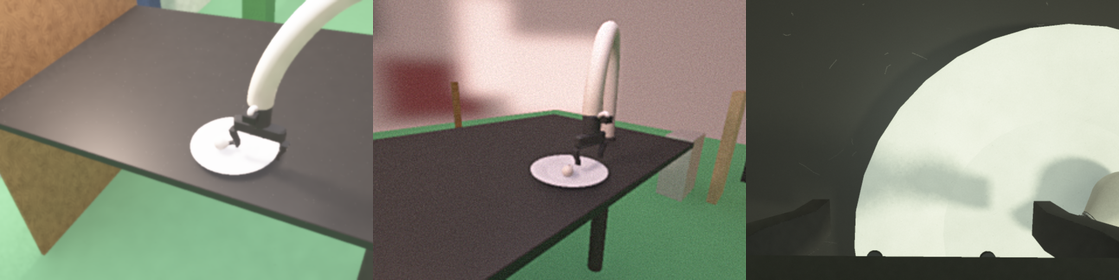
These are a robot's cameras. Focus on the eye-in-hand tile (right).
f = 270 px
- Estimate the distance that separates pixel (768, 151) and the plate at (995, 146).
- about 13.9 cm
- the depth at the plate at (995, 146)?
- about 16.2 cm
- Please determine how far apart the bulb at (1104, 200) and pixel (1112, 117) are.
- about 5.2 cm
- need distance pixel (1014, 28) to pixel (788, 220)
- about 15.6 cm
